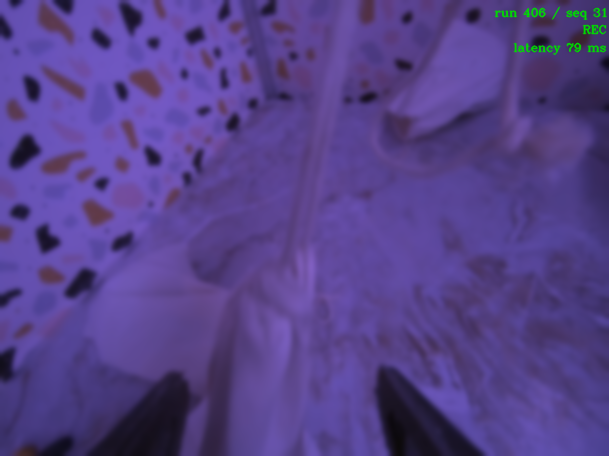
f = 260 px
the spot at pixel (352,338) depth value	31.7cm
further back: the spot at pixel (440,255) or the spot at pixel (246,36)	The spot at pixel (246,36)
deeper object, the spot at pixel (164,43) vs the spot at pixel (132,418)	The spot at pixel (164,43)
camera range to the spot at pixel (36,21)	32.5cm
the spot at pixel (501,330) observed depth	30.2cm
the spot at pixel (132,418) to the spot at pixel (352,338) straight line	28.5cm
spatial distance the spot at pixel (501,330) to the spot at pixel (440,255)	10.3cm
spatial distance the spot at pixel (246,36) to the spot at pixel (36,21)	44.0cm
